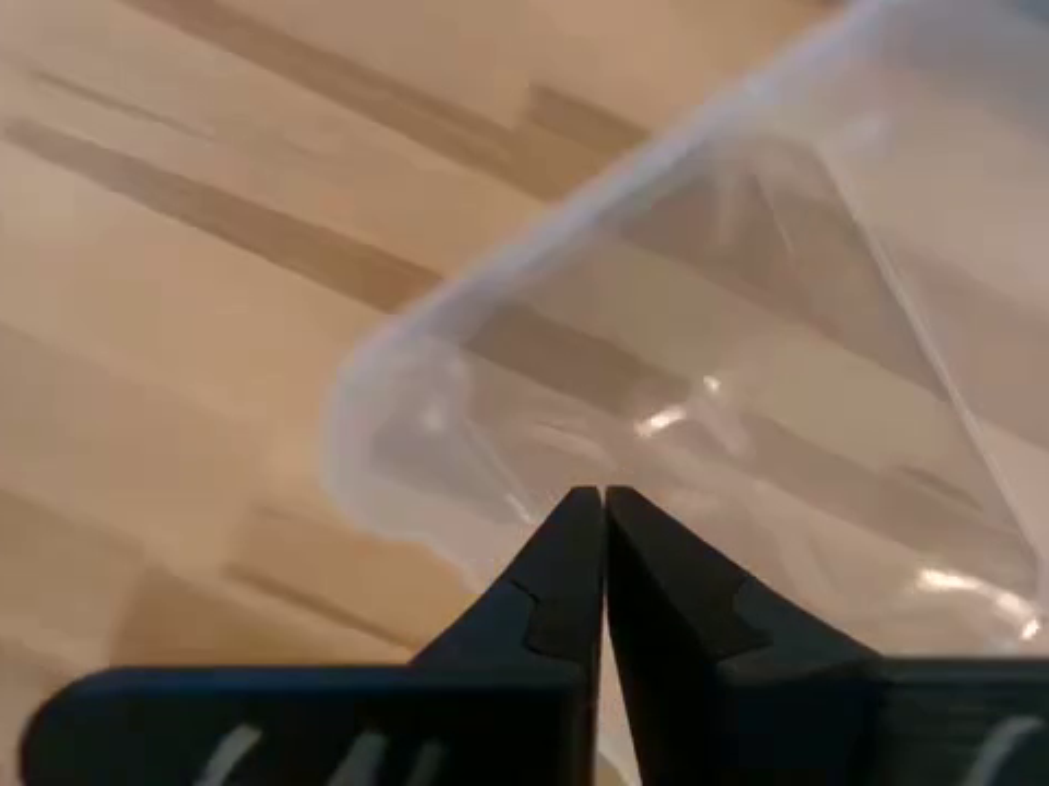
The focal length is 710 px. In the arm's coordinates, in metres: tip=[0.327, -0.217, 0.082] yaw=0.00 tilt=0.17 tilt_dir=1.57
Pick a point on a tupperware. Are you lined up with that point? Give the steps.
Tupperware: at (770, 328)
Spot straight below the gripper: (577, 396)
Offset right in the picture ≈ 0.056 m
Offset up in the picture ≈ 0.020 m
Picture right, in the arm's axes = (cos(yaw), sin(yaw)) = (cos(0.00), sin(0.00)) = (1.000, 0.000)
Picture up, in the arm's axes = (-sin(yaw), cos(yaw)) = (0.000, 1.000)
Move = offset right · picture right + offset up · picture up = 0.056 · (1.000, 0.000) + 0.020 · (0.000, 1.000) = (0.056, 0.020) m
Goal = tip + move = (0.327, -0.217) + (0.056, 0.020) = (0.383, -0.197) m
Distance to move = √(0.056² + 0.020²) = 0.059 m
Lined up (within 0.02 m)? 0.059 ≥ 0.02, so no
